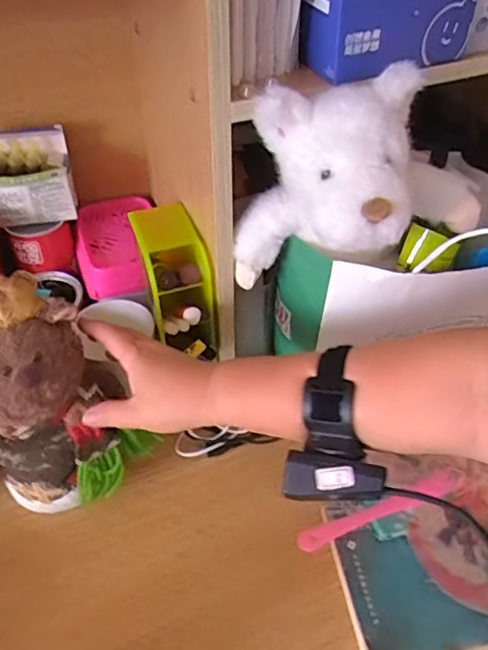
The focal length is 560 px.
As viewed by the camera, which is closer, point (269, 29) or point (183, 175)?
point (269, 29)

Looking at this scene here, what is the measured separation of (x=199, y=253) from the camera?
1.659 feet

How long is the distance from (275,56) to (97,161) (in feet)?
1.030

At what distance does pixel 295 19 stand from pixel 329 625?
0.480 m

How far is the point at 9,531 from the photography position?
534 mm

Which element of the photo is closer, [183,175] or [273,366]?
[273,366]

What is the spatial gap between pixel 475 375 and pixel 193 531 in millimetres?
306

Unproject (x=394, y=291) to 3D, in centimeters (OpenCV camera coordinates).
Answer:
(12.5, -2.8, 46.1)

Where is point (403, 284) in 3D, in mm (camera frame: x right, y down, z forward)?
(131, -33, 454)

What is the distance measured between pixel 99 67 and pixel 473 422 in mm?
489

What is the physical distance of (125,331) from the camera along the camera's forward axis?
46.4cm

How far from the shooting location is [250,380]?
41.2 cm

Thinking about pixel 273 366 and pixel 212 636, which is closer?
pixel 273 366

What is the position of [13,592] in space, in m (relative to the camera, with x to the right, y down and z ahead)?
(-0.194, 0.225, 0.498)

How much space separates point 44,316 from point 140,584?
0.800 feet

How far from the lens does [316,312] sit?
504mm

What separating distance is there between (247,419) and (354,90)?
24.7 centimetres

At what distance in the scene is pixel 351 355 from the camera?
0.395m

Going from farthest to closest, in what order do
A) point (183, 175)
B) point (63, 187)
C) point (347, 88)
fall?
point (63, 187) > point (183, 175) > point (347, 88)

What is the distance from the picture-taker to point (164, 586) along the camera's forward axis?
1.641 ft

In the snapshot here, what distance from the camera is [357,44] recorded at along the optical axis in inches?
15.31

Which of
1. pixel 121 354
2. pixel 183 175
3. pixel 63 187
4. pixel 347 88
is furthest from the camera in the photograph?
pixel 63 187

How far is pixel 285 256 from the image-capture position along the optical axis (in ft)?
1.666
